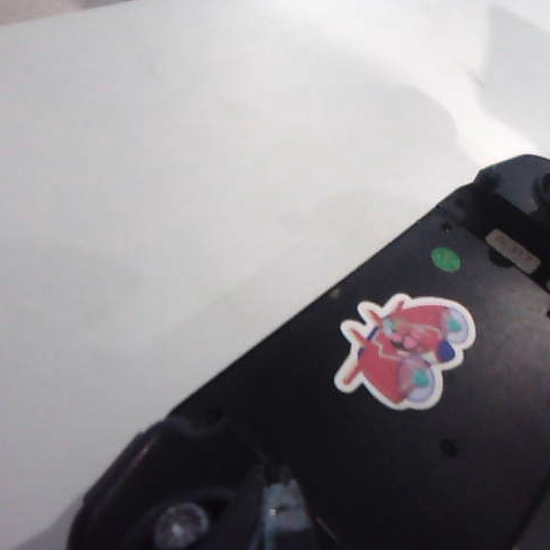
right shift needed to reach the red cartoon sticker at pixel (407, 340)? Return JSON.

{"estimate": true}

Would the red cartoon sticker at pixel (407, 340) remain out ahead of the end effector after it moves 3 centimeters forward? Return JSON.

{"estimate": true}

